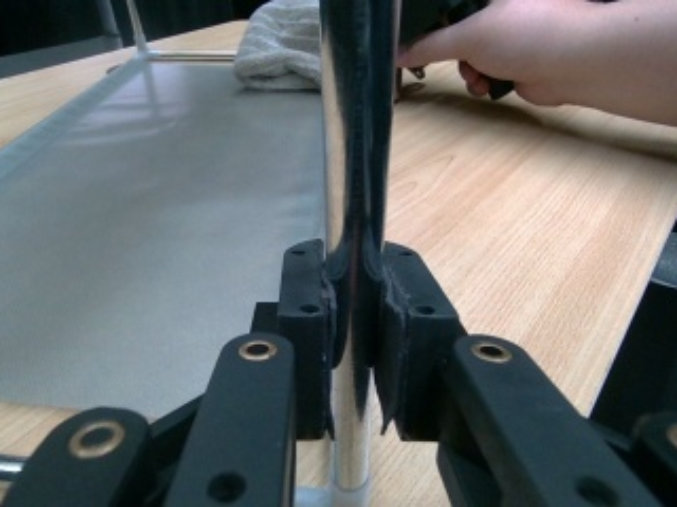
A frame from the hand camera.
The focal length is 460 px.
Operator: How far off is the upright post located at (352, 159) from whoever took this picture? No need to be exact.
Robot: 7 centimeters.
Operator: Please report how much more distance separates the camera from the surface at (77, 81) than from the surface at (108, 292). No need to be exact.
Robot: 25 centimeters.
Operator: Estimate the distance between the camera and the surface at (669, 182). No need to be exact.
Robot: 31 centimeters.
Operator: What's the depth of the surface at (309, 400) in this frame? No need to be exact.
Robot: 8 centimeters.
